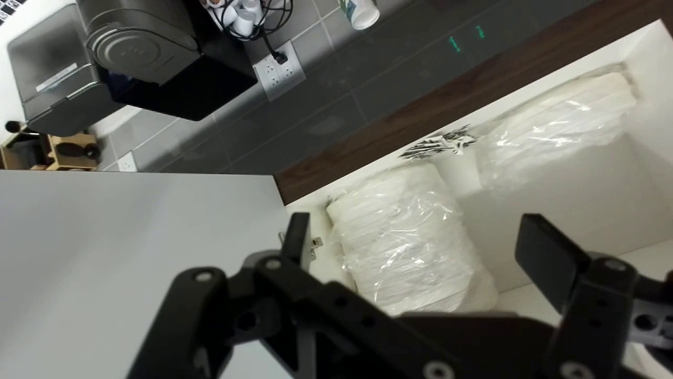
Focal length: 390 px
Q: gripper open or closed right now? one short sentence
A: The gripper is open, with its two black fingers spread apart.
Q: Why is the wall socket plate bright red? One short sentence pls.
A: The socket plate isn't red, it's white.
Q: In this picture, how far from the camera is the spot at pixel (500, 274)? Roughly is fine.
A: 712 mm
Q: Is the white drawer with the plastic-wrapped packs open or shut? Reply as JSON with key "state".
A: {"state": "open"}
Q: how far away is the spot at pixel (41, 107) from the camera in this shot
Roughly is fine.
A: 880 mm
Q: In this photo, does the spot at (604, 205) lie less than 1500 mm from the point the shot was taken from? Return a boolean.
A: true
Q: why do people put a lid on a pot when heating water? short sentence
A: A lid traps heat and steam, so the water boils faster.
